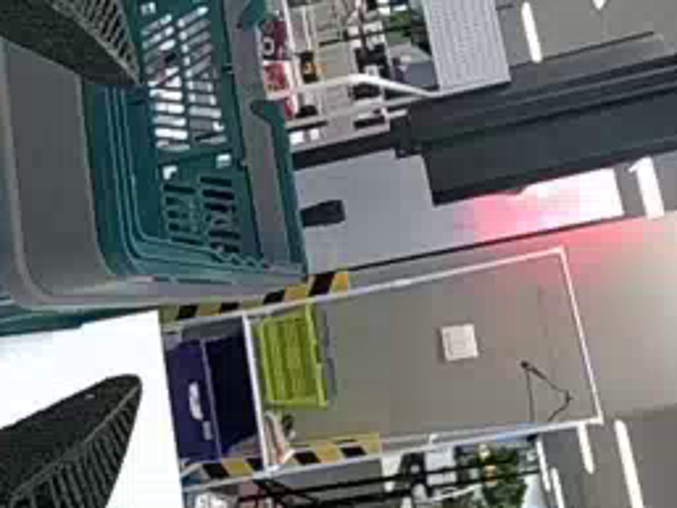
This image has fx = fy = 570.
### Tell me the distance between the camera and point x=475, y=304. In metres, please. Roughly is fine. Return JSON.
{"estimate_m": 2.2}

### What's the depth to point x=420, y=332 (metres)? Roughly is fine. Return JSON.
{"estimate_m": 2.2}

### Identify the one closer to the camera: point x=206, y=56 or point x=646, y=335. Return JSON.
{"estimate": "point x=206, y=56"}

### distance from camera to point x=399, y=406 (metres)? Roughly is fine. Return JSON.
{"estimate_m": 2.2}

